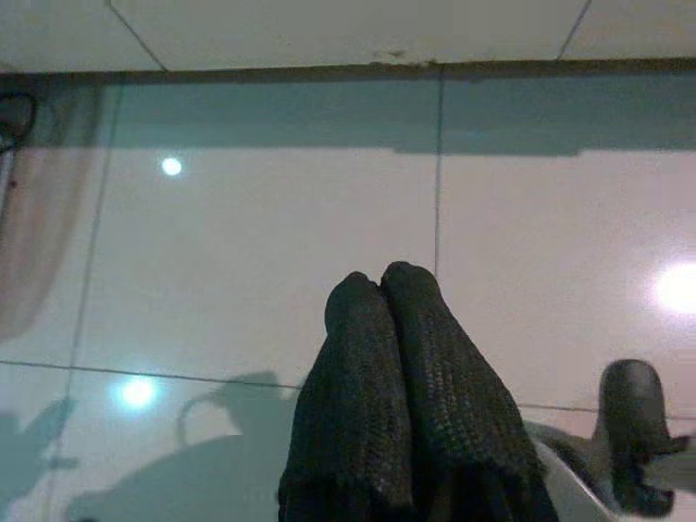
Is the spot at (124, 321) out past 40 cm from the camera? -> Yep.
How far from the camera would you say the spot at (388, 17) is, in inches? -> 21.4 in.
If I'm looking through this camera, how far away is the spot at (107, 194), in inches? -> 29.1 in.
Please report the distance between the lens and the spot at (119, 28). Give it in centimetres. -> 59.9 cm.
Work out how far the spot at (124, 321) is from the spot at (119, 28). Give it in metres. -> 0.427 m.
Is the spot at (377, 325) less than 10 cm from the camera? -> Yep.
